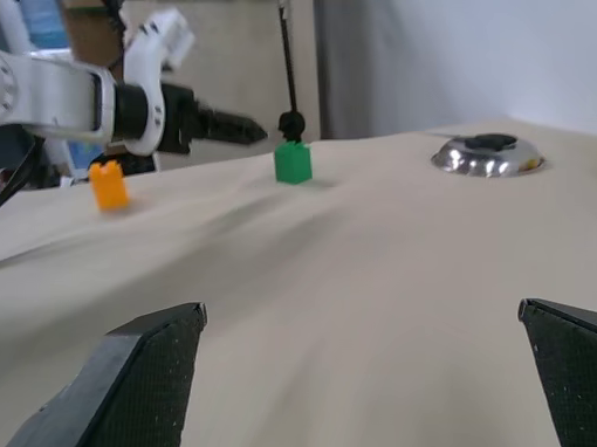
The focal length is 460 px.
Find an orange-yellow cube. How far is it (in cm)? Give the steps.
Pixel: (109, 185)
Endpoints: (101, 161), (115, 211)
Apparent span = sqrt((115 - 101)^2 + (211 - 161)^2) = 52 px
Real span: about 5.4 cm
Depth = focal length * real span / apparent span = 460 * 5.4 / 52 = 47.8 cm
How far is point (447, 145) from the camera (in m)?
0.610
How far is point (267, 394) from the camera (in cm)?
23.8
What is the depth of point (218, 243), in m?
0.409
